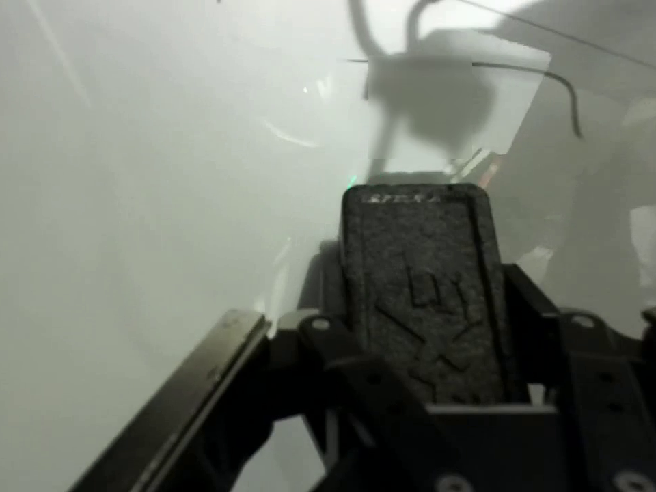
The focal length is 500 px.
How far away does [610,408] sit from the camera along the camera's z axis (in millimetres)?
88

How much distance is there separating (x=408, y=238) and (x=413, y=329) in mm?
29

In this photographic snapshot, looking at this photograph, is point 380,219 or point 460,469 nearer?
point 460,469

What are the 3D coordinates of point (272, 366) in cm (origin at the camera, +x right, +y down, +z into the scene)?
(-1.3, 2.8, 11.4)

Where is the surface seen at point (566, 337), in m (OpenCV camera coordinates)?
(0.056, 0.022, 0.117)

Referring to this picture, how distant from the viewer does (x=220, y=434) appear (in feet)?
0.319

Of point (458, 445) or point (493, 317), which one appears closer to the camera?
point (458, 445)

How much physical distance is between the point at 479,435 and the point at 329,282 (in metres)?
0.067

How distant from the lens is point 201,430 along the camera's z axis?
3.49 inches

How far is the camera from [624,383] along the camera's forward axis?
3.72 inches

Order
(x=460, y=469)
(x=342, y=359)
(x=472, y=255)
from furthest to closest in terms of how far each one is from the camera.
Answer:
(x=472, y=255) > (x=342, y=359) > (x=460, y=469)

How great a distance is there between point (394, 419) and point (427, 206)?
0.087 m

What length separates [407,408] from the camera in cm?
8.7

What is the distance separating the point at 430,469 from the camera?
72mm

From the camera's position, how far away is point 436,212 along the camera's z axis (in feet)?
0.513

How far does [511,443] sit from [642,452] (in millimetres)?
20

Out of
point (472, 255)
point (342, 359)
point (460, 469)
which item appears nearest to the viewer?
point (460, 469)

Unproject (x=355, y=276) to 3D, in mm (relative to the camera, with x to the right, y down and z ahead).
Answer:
(8, 9, 144)

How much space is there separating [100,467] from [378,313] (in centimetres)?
7.9

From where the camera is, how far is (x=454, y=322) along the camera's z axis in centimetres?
13.8

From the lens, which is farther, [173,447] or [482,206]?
[482,206]

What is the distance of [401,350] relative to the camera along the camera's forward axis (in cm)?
13.4

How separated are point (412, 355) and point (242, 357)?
0.048 metres
